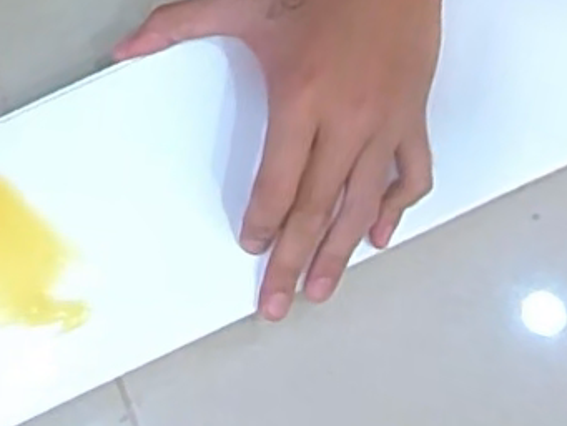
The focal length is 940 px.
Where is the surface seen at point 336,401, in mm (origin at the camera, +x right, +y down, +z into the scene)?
(23, 84, 430)

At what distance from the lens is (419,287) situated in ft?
1.429

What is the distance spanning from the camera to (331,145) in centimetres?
37.8

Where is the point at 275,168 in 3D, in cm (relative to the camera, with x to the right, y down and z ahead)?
(-0.4, -1.8, 37.7)

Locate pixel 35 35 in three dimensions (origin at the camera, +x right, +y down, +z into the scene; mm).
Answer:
(-119, -85, 438)

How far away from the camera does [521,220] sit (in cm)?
44.0

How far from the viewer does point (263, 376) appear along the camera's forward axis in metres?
0.431

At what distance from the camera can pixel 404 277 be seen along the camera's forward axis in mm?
435

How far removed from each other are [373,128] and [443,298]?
9.9 cm

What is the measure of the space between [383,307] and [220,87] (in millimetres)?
124

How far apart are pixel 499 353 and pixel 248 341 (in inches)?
4.43

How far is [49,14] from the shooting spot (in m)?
0.439

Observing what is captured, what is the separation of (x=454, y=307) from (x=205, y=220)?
0.395 ft

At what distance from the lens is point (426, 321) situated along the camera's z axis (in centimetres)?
43.3

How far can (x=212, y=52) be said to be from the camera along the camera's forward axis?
0.416 metres

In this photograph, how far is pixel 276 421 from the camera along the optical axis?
429mm

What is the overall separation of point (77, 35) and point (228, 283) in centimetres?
13.9
